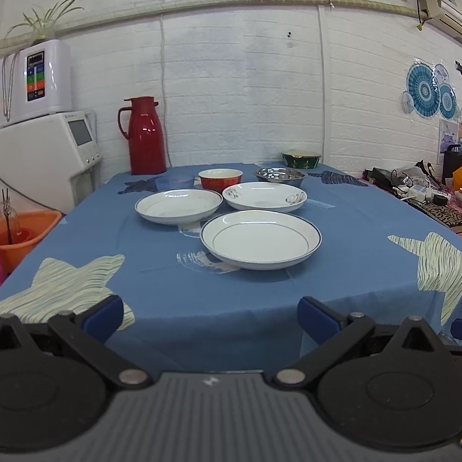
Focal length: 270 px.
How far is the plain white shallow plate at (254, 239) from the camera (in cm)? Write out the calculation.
Actual span ≈ 17.5 cm
Opposite edges: (201, 240), (321, 240)
Apparent span = 321 − 201 = 120 px
Depth = focal length × actual span / apparent span = 270 × 17.5 / 120 = 39.4 cm
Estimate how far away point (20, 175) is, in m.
0.78
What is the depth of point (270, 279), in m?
0.33
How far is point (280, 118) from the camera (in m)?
1.04
